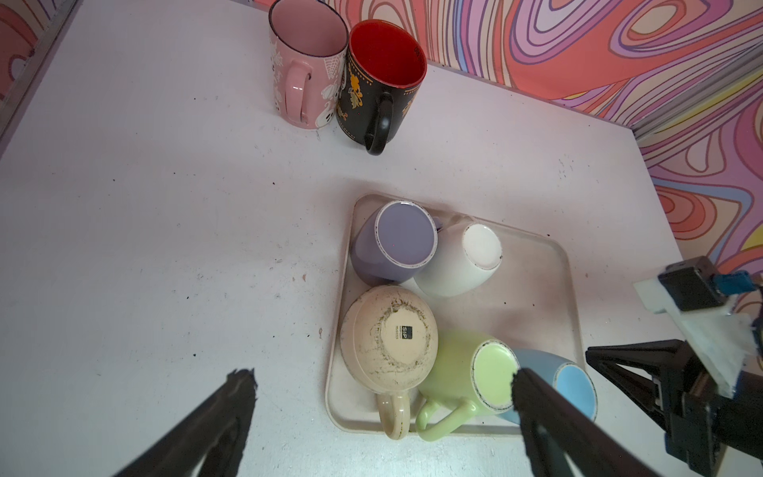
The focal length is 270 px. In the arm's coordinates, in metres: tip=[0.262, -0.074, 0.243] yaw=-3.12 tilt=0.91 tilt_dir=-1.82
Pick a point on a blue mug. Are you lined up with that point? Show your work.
Blue mug: at (573, 384)
Going straight down, the gripper lands at: (313, 365)
Error right in the picture ≈ 0.251 m
Error up in the picture ≈ -0.017 m
Picture right, in the arm's axes = (cos(yaw), sin(yaw)) = (cos(-3.12), sin(-3.12)) = (-1.000, -0.022)
Picture up, in the arm's axes = (-sin(yaw), cos(yaw)) = (0.022, -1.000)
Move = error right * picture right + error up * picture up = 0.251 * (-1.000, -0.022) + (-0.017) * (0.022, -1.000) = (-0.251, 0.011) m
New position = tip + move = (0.262, -0.074) + (-0.251, 0.011) = (0.011, -0.063) m
Length of the move = sqrt((-0.251)^2 + 0.011^2) = 0.251 m
Lined up (within 0.02 m)? 0.251 >= 0.02, so no
